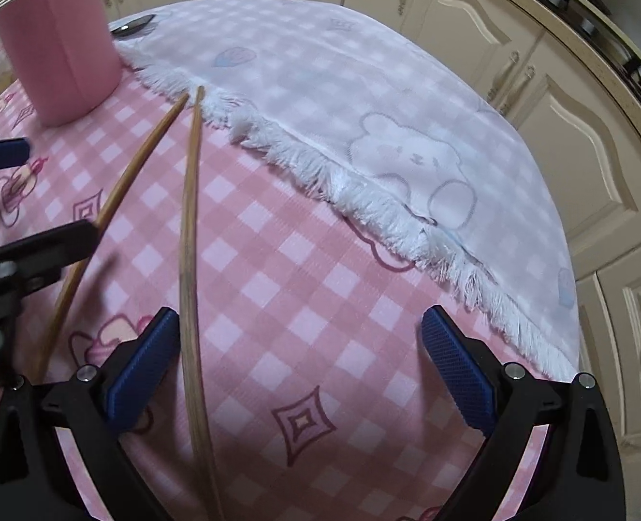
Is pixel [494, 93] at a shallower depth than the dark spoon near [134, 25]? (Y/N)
N.
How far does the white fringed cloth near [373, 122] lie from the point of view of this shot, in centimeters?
16.3
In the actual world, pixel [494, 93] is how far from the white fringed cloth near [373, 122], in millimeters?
554
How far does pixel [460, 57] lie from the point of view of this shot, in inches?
21.0
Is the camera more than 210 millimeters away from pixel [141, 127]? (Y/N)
N.
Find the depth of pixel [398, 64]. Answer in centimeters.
19.2
